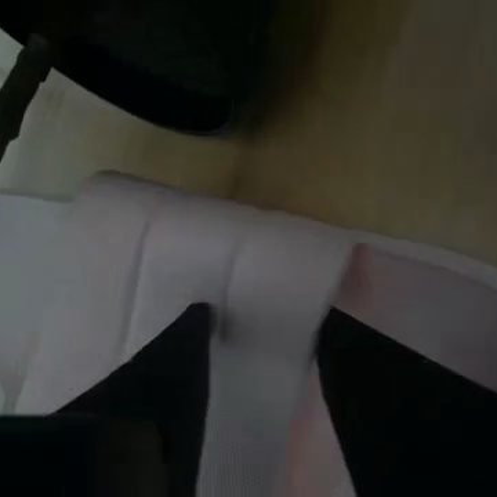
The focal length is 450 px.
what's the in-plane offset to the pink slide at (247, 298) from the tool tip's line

Left 0.4 centimetres, then up 0.5 centimetres

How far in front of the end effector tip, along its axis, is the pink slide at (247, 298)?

0.7 centimetres

